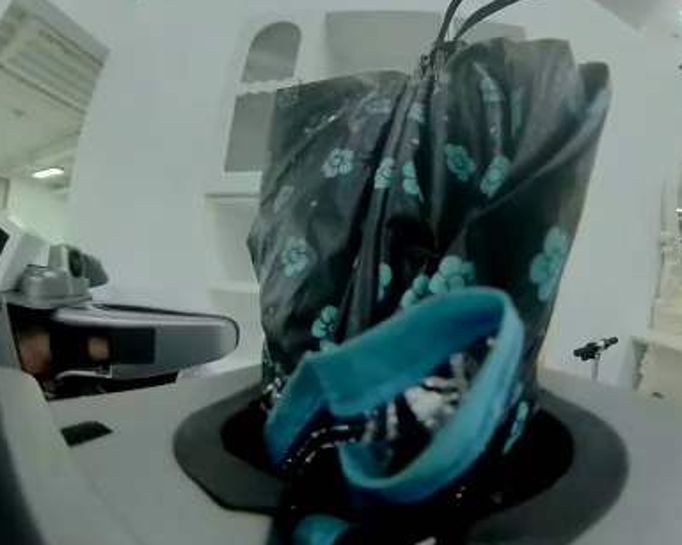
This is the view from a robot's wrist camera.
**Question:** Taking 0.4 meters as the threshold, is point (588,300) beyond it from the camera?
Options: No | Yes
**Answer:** Yes

